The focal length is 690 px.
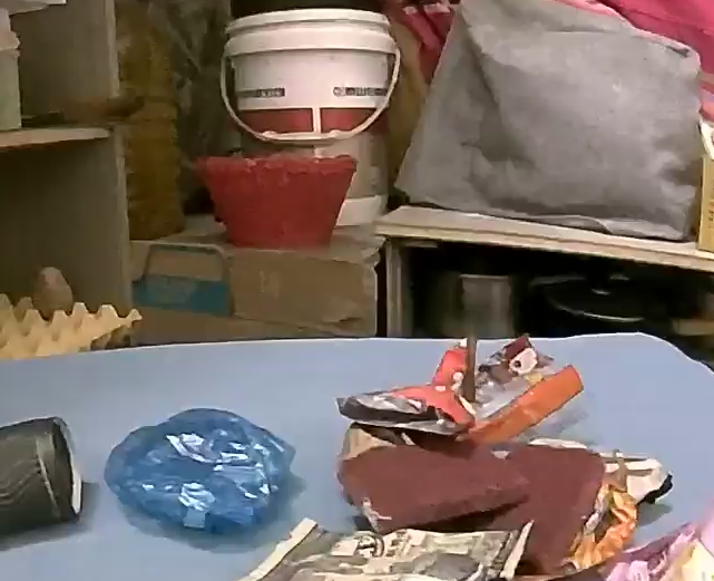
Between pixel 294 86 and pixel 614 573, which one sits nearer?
pixel 614 573

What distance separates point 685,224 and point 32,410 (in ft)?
2.972

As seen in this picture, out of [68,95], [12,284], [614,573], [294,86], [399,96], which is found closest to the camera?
[614,573]

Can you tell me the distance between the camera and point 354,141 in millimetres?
1140

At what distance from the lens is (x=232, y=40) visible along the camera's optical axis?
1127 mm

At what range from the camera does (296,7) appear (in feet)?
3.522

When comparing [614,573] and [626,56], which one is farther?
[626,56]

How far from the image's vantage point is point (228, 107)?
3.811ft

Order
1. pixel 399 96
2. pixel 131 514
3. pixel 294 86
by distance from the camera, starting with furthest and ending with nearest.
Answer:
1. pixel 399 96
2. pixel 294 86
3. pixel 131 514

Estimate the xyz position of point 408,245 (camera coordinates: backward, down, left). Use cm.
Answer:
(-101.9, -6.6, -7.7)

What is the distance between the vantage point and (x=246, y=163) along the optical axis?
940 millimetres

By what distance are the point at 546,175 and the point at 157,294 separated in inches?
23.80

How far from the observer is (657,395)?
53.6 centimetres

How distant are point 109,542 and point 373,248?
0.697 m

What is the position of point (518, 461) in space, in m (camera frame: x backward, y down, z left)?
(-0.361, 0.089, -0.091)

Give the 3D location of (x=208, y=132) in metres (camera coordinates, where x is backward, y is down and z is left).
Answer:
(-1.217, -0.293, 0.260)

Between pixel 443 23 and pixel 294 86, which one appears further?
pixel 443 23

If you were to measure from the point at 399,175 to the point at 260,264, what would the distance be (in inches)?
15.59

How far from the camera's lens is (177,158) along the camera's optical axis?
1122 mm

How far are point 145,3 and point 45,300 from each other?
62.1 centimetres

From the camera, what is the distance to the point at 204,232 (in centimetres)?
109.3

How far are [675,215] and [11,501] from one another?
3.113 feet

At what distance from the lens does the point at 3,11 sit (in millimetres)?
836
